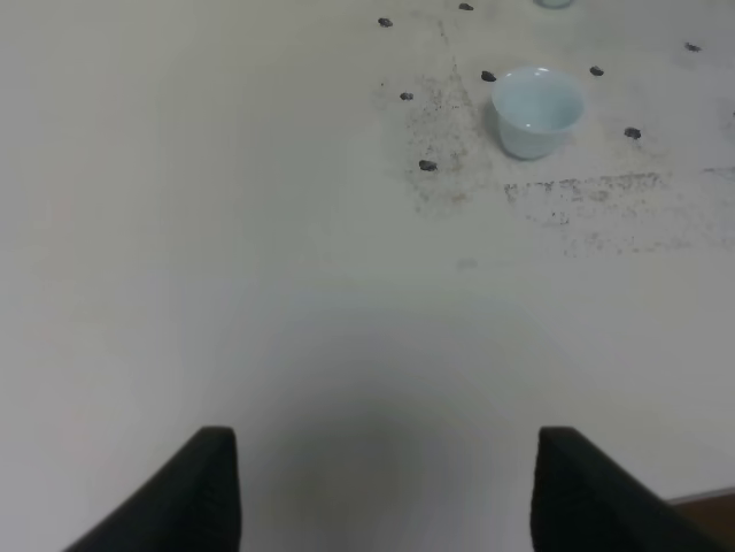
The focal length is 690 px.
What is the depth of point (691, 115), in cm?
47.6
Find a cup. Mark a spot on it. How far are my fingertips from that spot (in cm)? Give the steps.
Where the fingertips would meet: pixel (393, 450), depth ≈ 12.4 cm
Cup: pixel (536, 100), depth ≈ 44.2 cm
Ahead = object depth − fingertip depth = 44.2 − 12.4 = 31.8 cm
Right of the fingertips ≈ 10.0 cm
Down from the fingertips ≈ -14.4 cm
Total distance = √(ahead² + right² + down²) = √(31.8² + 10.0² + (-14.4)²) = 36.3 cm
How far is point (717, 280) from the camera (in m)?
0.401
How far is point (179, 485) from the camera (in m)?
0.097
